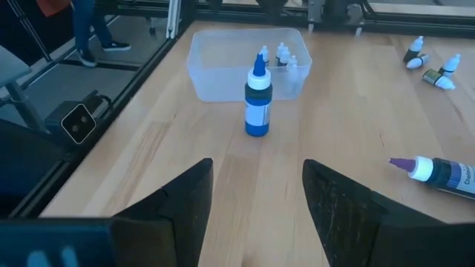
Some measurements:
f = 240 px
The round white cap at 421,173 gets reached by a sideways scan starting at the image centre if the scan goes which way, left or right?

right

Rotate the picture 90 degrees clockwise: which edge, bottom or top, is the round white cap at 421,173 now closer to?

bottom

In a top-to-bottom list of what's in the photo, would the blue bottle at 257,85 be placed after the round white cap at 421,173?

no

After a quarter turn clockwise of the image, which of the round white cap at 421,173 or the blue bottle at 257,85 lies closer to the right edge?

the blue bottle

